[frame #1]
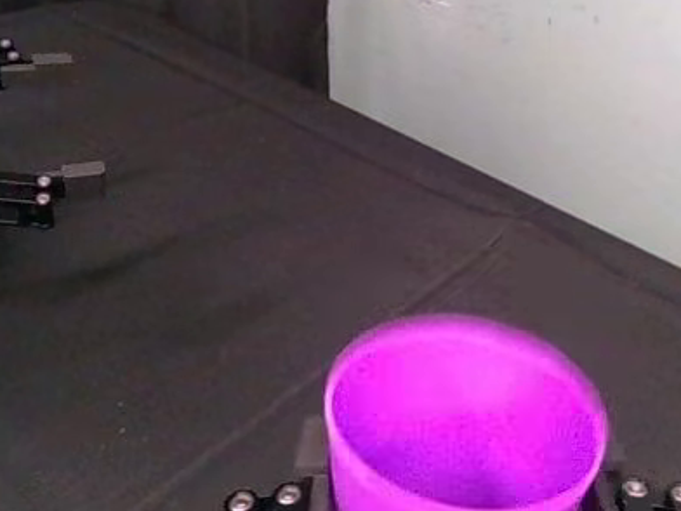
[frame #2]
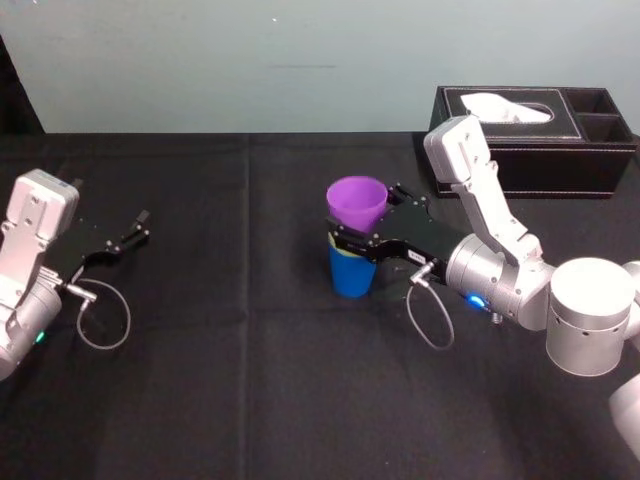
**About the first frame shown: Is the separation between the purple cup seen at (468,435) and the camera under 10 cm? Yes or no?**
No.

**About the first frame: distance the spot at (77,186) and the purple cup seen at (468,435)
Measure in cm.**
It comes to 22.8 cm.

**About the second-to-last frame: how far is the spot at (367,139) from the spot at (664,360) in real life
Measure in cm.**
Approximately 28.3 cm.

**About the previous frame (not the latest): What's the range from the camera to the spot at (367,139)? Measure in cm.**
54.0 cm.

